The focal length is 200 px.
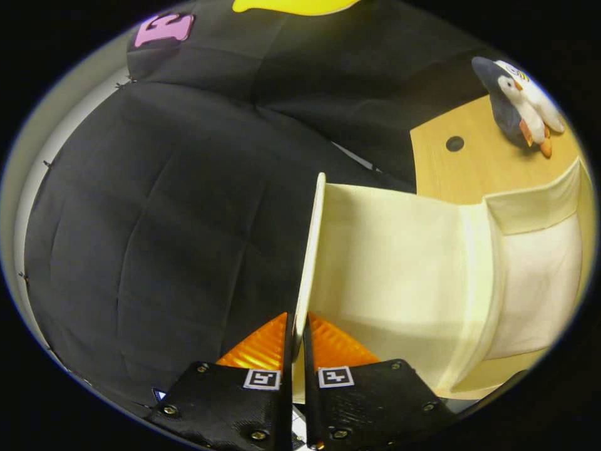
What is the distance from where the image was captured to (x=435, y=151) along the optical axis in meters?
0.444

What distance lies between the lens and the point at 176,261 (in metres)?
0.527

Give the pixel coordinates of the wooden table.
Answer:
[485, 162]

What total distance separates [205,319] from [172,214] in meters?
0.386

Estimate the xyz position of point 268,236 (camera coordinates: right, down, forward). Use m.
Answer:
(-0.102, 0.040, 0.646)

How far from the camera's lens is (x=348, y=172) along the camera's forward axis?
773 millimetres

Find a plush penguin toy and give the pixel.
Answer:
[519, 106]

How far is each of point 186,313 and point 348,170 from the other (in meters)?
0.819

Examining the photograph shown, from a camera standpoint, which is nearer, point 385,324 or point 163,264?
point 385,324

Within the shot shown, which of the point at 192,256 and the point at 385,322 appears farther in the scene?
the point at 192,256

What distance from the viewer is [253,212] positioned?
0.639 meters

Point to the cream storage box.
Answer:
(535, 282)

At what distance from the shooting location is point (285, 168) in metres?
0.686

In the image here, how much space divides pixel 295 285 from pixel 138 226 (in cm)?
56.6

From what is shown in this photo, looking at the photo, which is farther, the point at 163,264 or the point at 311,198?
the point at 311,198

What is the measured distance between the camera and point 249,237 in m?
0.626

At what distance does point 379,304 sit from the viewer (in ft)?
0.593

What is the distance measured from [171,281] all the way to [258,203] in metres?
0.397

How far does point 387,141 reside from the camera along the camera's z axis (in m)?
0.670

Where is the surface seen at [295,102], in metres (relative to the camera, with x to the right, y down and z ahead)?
(-0.017, -0.504, 0.609)
